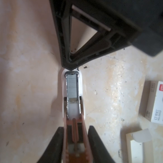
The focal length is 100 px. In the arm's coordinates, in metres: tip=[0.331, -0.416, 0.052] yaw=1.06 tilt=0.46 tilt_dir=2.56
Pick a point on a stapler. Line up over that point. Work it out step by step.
Stapler: at (72, 111)
Where the gripper would land: (73, 115)
Gap right in the image ~ -0.002 m
Gap up in the image ~ 0.015 m
Image right, in the arm's axes = (cos(yaw), sin(yaw)) = (cos(1.06), sin(1.06)) = (0.489, 0.872)
Image up, in the arm's axes = (-sin(yaw), cos(yaw)) = (-0.872, 0.489)
Move = gap right * image right + gap up * image up = -0.002 * (0.489, 0.872) + 0.015 * (-0.872, 0.489) = (-0.014, 0.006) m
New position = tip + move = (0.331, -0.416) + (-0.014, 0.006) = (0.317, -0.410) m
Distance to move = sqrt((-0.014)**2 + 0.006**2) = 0.015 m
Lined up before moving (within 0.02 m)? 0.015 < 0.02, so yes
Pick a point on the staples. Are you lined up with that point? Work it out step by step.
Staples: at (71, 86)
Where the gripper would land: (73, 115)
Gap right in the image ~ -0.003 m
Gap up in the image ~ 0.041 m
Image right, in the arm's axes = (cos(yaw), sin(yaw)) = (cos(1.06), sin(1.06)) = (0.489, 0.872)
Image up, in the arm's axes = (-sin(yaw), cos(yaw)) = (-0.872, 0.489)
Move = gap right * image right + gap up * image up = -0.003 * (0.489, 0.872) + 0.041 * (-0.872, 0.489) = (-0.037, 0.017) m
New position = tip + move = (0.331, -0.416) + (-0.037, 0.017) = (0.294, -0.399) m
Distance to move = sqrt((-0.037)**2 + 0.017**2) = 0.041 m
Lined up (within 0.02 m)? 0.041 >= 0.02, so no
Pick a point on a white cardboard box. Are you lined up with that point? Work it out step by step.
White cardboard box: at (160, 102)
Where the gripper would land: (73, 115)
Gap right in the image ~ 0.118 m
Gap up in the image ~ 0.019 m
Image right, in the arm's axes = (cos(yaw), sin(yaw)) = (cos(1.06), sin(1.06)) = (0.489, 0.872)
Image up, in the arm's axes = (-sin(yaw), cos(yaw)) = (-0.872, 0.489)
Move = gap right * image right + gap up * image up = 0.118 * (0.489, 0.872) + 0.019 * (-0.872, 0.489) = (0.041, 0.112) m
New position = tip + move = (0.331, -0.416) + (0.041, 0.112) = (0.372, -0.304) m
Distance to move = sqrt(0.041**2 + 0.112**2) = 0.119 m
Lined up (within 0.02 m)? 0.119 >= 0.02, so no
